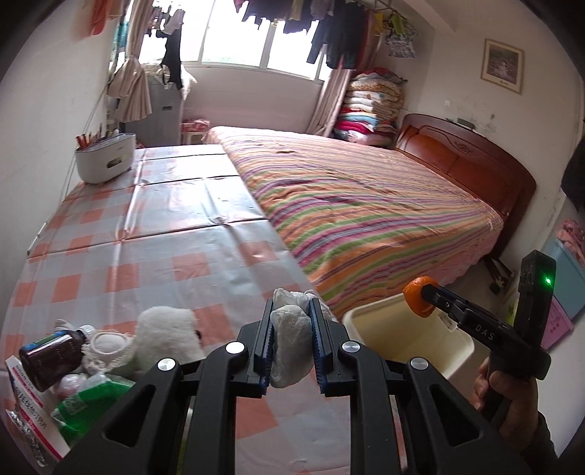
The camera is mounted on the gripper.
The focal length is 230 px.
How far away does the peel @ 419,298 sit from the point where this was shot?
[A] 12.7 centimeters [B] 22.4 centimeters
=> [B]
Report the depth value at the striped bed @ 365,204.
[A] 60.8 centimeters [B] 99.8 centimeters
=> [A]
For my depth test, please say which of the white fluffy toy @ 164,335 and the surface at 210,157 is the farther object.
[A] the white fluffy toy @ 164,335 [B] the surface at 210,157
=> [B]
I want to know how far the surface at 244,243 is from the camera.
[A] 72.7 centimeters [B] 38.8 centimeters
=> [B]
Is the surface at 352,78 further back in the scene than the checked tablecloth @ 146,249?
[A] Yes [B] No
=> [A]
